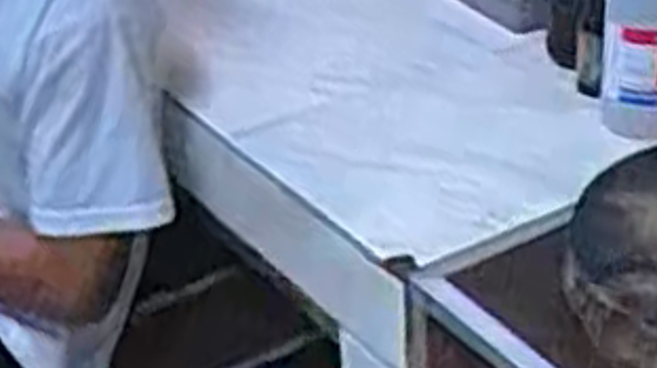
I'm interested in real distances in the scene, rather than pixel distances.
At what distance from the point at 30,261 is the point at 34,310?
4.5cm

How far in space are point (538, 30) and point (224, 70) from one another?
282 millimetres

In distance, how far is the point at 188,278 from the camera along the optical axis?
5.251 ft

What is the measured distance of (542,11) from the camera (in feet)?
4.032

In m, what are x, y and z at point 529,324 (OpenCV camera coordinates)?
(0.135, 0.096, 0.929)

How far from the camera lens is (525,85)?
1235 millimetres

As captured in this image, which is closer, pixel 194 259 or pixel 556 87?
pixel 556 87

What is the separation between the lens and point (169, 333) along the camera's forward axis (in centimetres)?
163.1

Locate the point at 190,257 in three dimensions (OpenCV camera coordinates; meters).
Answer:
(-0.152, 0.082, 1.584)

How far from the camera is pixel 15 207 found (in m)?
1.215

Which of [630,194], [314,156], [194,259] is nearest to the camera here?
[630,194]

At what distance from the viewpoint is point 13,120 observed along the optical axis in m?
1.190

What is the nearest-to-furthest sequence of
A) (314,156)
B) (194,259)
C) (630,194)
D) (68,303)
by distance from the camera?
(630,194) < (314,156) < (68,303) < (194,259)

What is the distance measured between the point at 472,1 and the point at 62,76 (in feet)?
1.326

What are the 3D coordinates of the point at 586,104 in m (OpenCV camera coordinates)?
(0.218, -0.067, 1.154)

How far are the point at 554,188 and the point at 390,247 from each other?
143mm

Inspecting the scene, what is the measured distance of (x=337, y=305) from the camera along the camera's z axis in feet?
3.569

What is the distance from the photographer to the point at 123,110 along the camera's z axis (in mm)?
1147

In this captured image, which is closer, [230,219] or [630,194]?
[630,194]

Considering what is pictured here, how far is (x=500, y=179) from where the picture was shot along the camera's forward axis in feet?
3.568

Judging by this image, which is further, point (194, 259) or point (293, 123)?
point (194, 259)

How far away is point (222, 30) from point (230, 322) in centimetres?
39.7

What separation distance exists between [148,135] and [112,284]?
0.603 feet
